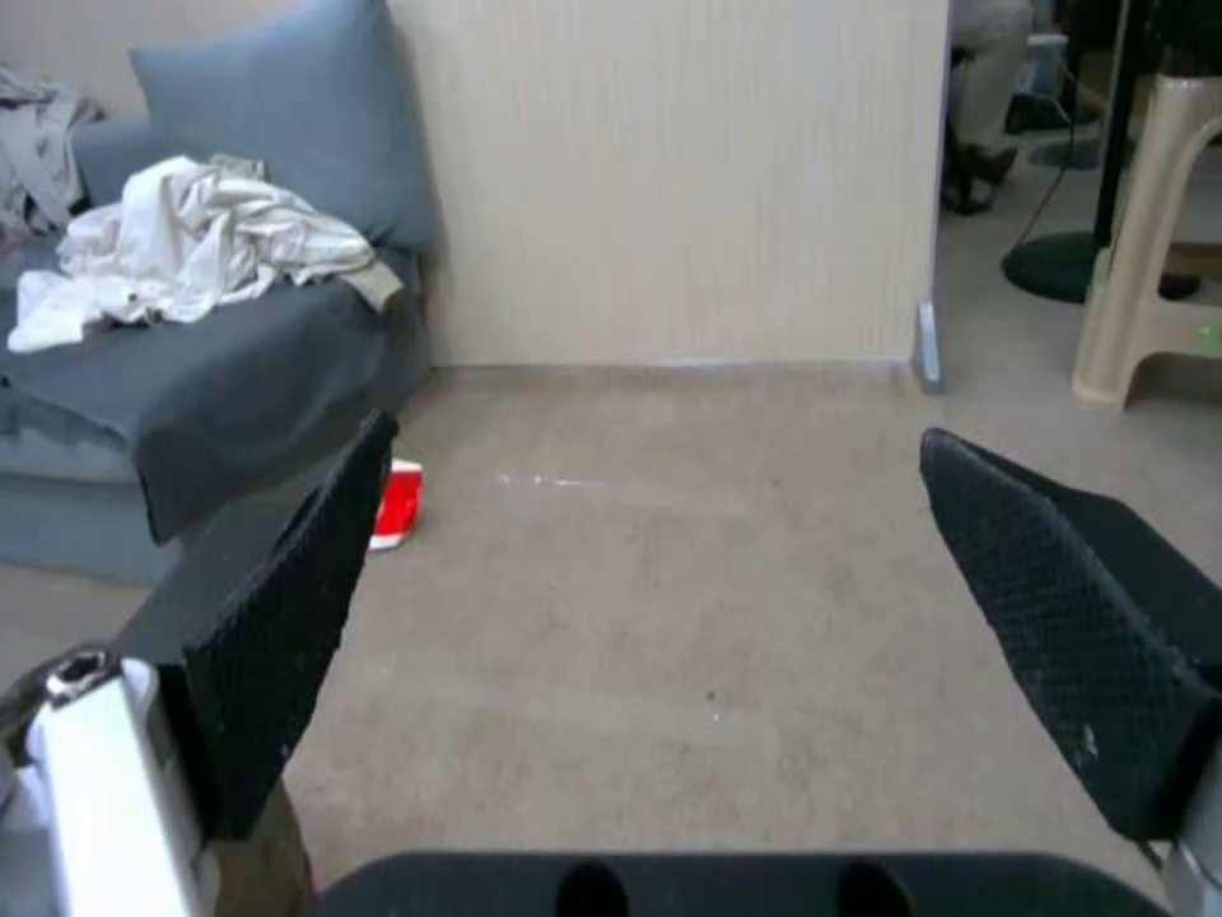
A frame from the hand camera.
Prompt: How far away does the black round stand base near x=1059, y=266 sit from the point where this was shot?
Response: 1561 millimetres

